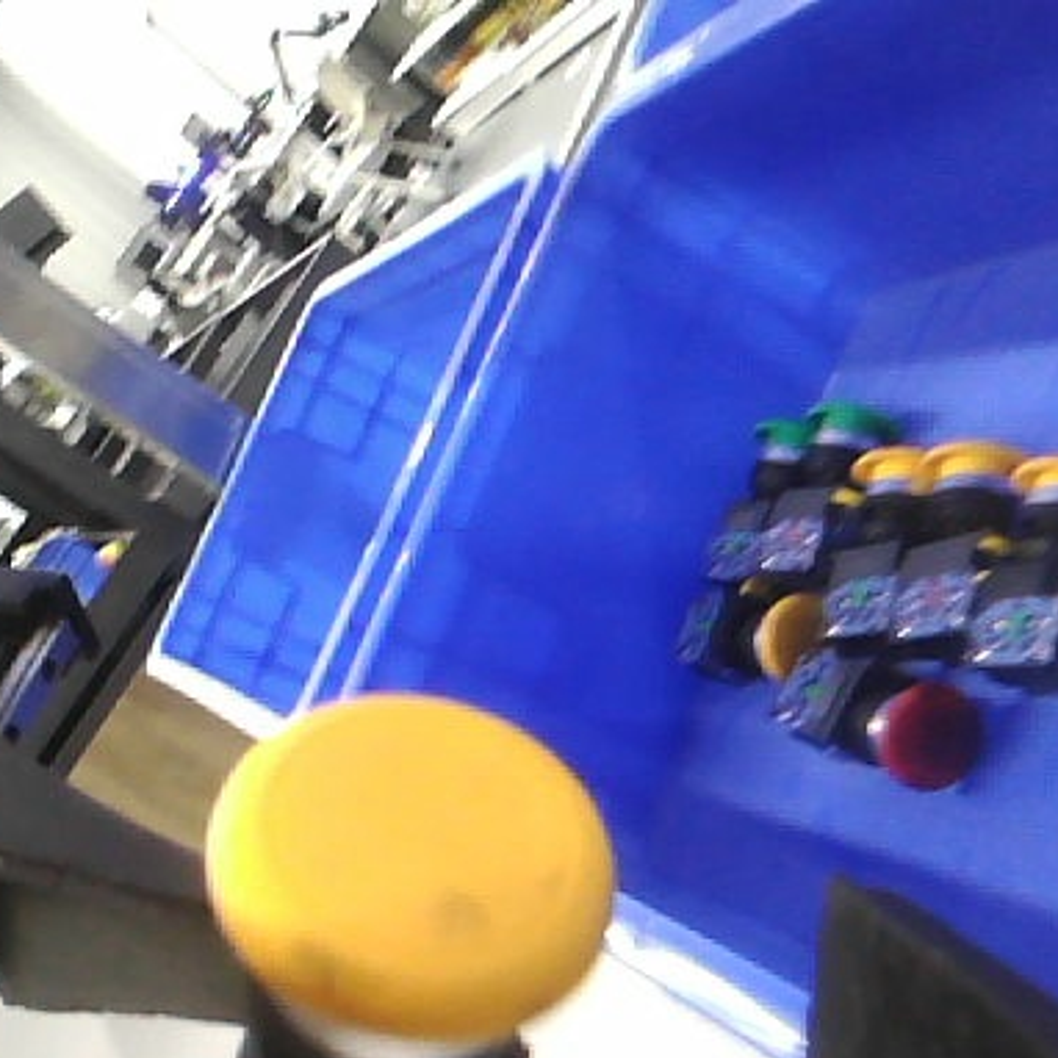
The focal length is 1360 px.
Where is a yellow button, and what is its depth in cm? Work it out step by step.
Position in the image: (408, 859)
Endpoints: (209, 832), (610, 899)
Size in pixels = sqrt((610 - 209)^2 + (899 - 832)^2) = 407 px
Actual size ≈ 3.7 cm
Distance = focal length * actual size / size in pixels = 1360 * 3.7 / 407 = 12.4 cm
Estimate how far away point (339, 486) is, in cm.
103.7
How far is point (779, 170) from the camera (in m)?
0.58
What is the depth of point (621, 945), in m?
0.34
